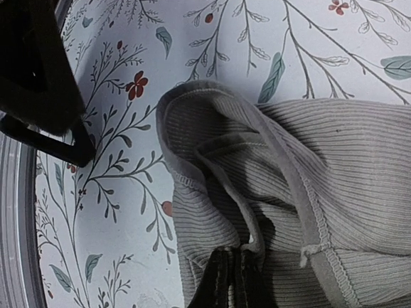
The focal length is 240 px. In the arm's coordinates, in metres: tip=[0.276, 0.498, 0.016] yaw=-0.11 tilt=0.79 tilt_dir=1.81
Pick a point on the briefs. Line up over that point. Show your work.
Briefs: at (334, 181)
Going straight down, the gripper lands at: (232, 259)
Offset right in the image ≈ 0.043 m
Offset up in the image ≈ 0.031 m
Image right, in the arm's axes = (cos(yaw), sin(yaw)) = (cos(-0.11), sin(-0.11)) = (0.994, -0.110)
Image up, in the arm's axes = (-sin(yaw), cos(yaw)) = (0.110, 0.994)
Move = offset right · image right + offset up · image up = 0.043 · (0.994, -0.110) + 0.031 · (0.110, 0.994) = (0.046, 0.026) m
New position = tip + move = (0.276, 0.498) + (0.046, 0.026) = (0.322, 0.524) m
Length of the move = √(0.046² + 0.026²) = 0.053 m
Lined up before moving (within 0.02 m)? 0.053 ≥ 0.02, so no
